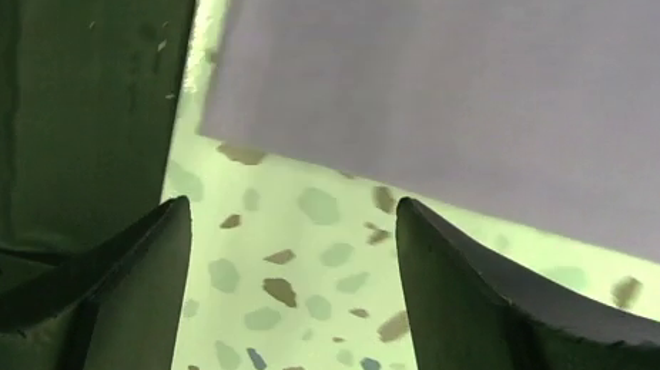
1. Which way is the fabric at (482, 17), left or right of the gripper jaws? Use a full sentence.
With respect to the fingers, the fabric at (482, 17) is located on the right.
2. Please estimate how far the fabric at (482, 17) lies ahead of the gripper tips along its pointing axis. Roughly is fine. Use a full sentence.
Only counting the approach direction, the fabric at (482, 17) is forward of the fingertip plane by 9 cm.
